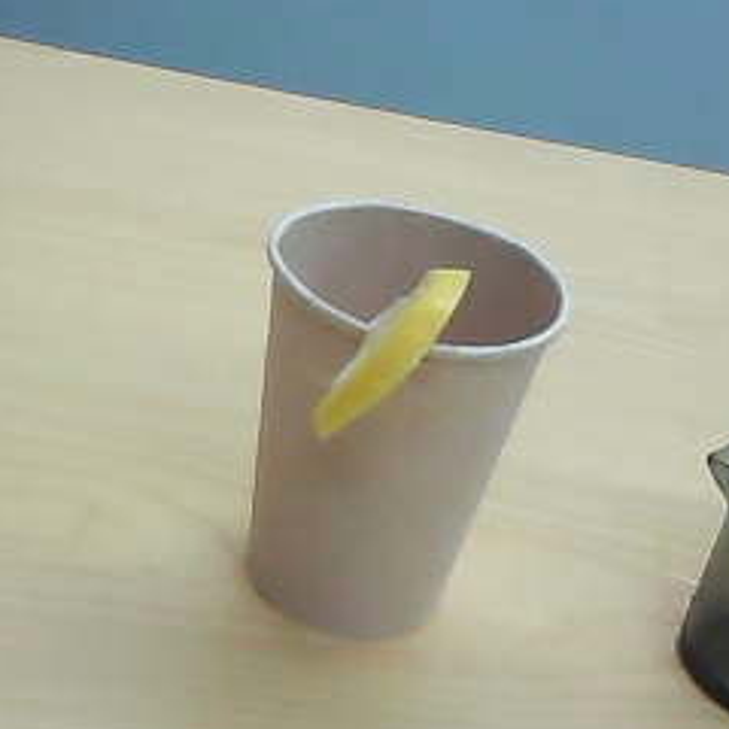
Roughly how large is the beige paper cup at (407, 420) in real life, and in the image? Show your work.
Physical size ≈ 10.9 cm
Edge pixels: (393, 632), (422, 211)
Apparent size = sqrt((422 - 393)^2 + (632 - 211)^2) = 422 px
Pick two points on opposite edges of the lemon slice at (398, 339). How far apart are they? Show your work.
Physical size ≈ 4.5 cm
Edge pixels: (323, 439), (451, 269)
Apparent size = sqrt((451 - 323)^2 + (439 - 269)^2) = 213 px
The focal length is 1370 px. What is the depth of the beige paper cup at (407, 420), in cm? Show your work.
Depth = focal length * physical size / apparent size = 1370 * 10.9 / 422 = 35.4 cm
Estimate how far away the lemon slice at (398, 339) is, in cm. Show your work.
Depth = focal length * physical size / apparent size = 1370 * 4.5 / 213 = 28.9 cm
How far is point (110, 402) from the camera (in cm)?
42.6
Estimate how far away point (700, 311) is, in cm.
57.0
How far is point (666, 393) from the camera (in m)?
0.502
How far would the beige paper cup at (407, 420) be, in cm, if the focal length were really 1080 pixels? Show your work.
Depth = focal length * physical size / apparent size = 1080 * 10.9 / 422 = 27.9 cm
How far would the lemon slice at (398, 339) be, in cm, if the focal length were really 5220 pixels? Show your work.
Depth = focal length * physical size / apparent size = 5220 * 4.5 / 213 = 110.3 cm
